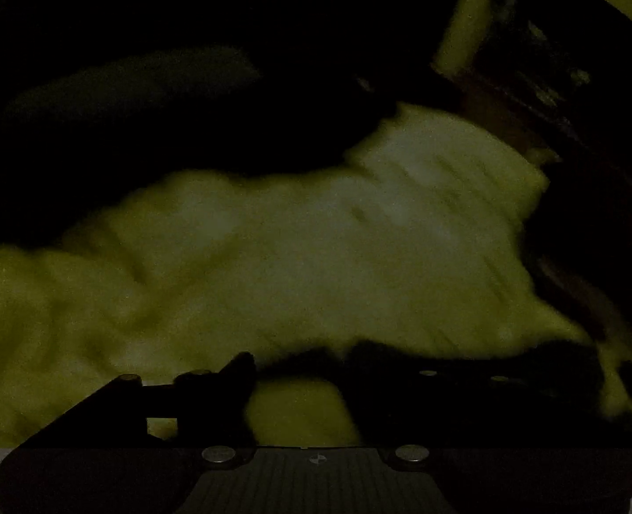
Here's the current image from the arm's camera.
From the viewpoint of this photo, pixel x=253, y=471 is 5.4 cm away.
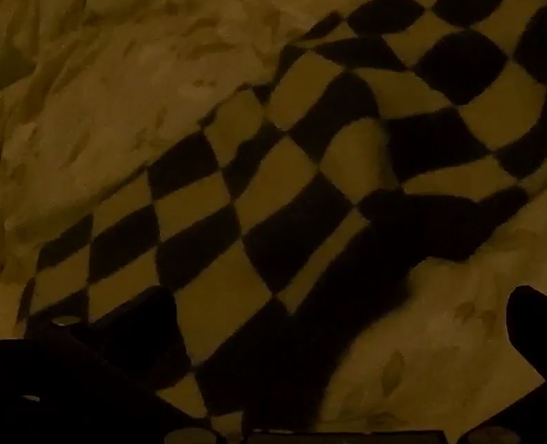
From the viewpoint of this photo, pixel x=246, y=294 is 28.3 cm away.
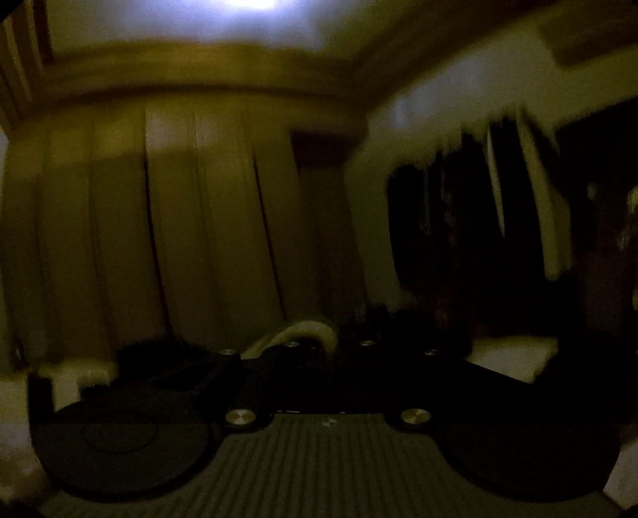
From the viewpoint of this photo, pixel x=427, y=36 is 153.6 cm away.
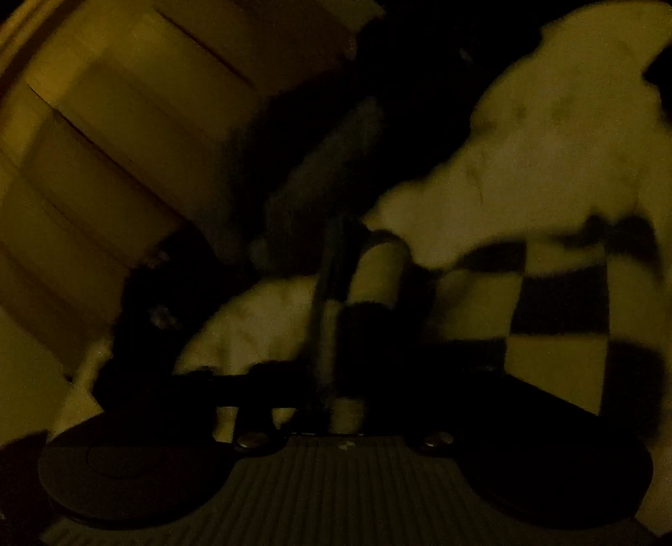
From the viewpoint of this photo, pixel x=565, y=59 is 19.1 cm away.
